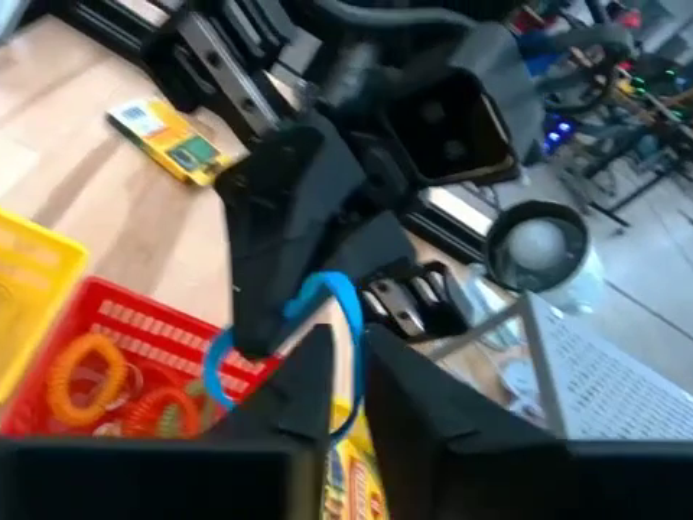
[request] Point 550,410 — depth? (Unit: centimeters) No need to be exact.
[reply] The distance between the lens and point 550,410 is 33 cm.
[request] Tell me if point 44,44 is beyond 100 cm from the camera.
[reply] nope
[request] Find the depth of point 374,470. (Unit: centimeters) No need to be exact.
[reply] Point 374,470 has a depth from the camera of 35 cm.
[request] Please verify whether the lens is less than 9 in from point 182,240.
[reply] nope
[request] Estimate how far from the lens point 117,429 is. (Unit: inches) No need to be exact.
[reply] Relative to the camera, point 117,429 sits at a depth of 11 in.
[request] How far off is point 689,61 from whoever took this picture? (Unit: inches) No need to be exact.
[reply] In this image, the depth of point 689,61 is roughly 167 in.
